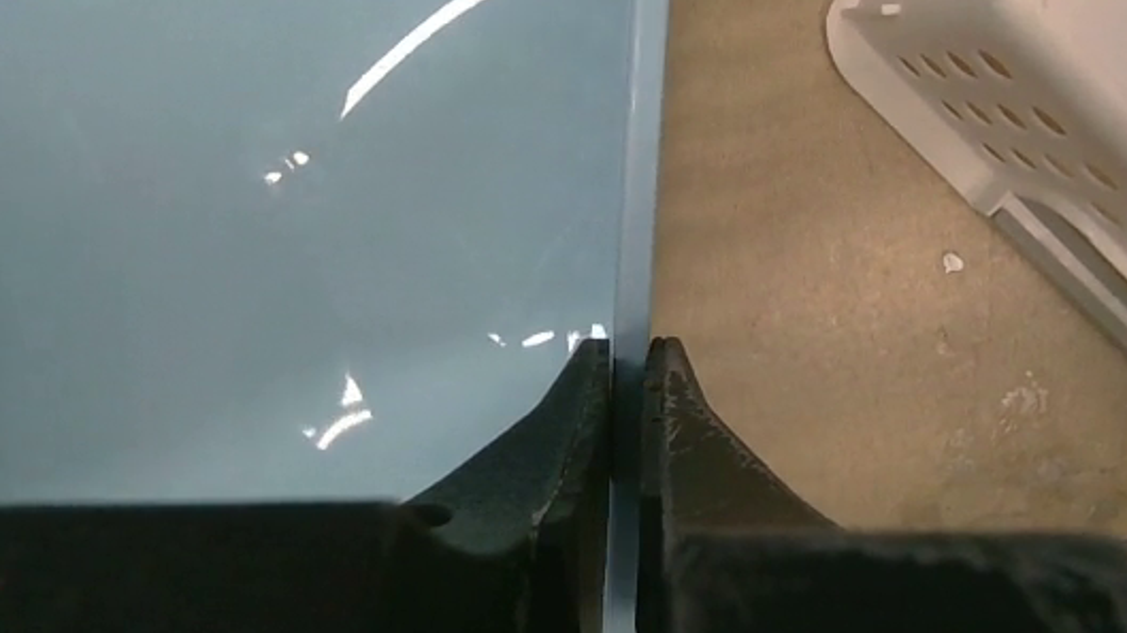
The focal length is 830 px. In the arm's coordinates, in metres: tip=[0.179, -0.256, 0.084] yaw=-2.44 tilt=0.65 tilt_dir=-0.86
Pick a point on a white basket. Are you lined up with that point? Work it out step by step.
White basket: at (1098, 24)
Going straight down, the gripper lands at: (645, 263)
Offset right in the image ≈ 0.070 m
Offset up in the image ≈ 0.058 m
Image right, in the arm's axes = (cos(yaw), sin(yaw)) = (cos(-2.44), sin(-2.44)) = (-0.764, -0.645)
Image up, in the arm's axes = (-sin(yaw), cos(yaw)) = (0.645, -0.764)
Move = offset right * image right + offset up * image up = 0.070 * (-0.764, -0.645) + 0.058 * (0.645, -0.764) = (-0.016, -0.089) m
Goal = tip + move = (0.179, -0.256) + (-0.016, -0.089) = (0.163, -0.345) m
Distance to move = sqrt((-0.016)^2 + (-0.089)^2) = 0.090 m
Lined up (within 0.02 m)? 0.090 >= 0.02, so no
